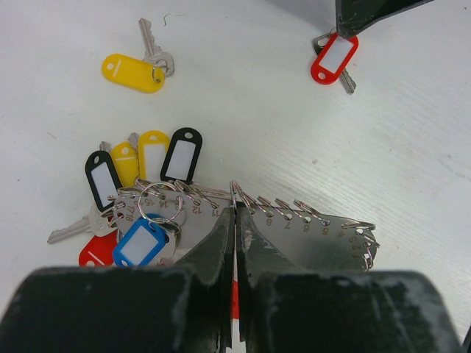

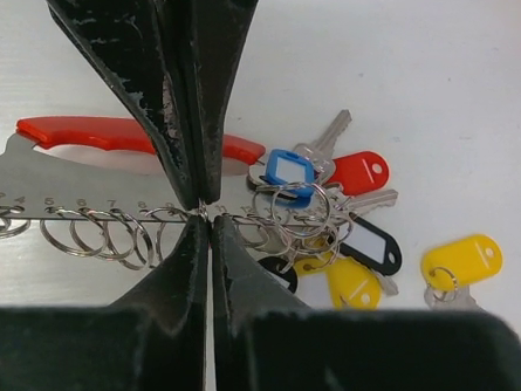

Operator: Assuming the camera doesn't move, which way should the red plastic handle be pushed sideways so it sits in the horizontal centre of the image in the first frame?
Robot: left
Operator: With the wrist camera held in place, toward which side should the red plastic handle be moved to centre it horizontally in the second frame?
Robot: right
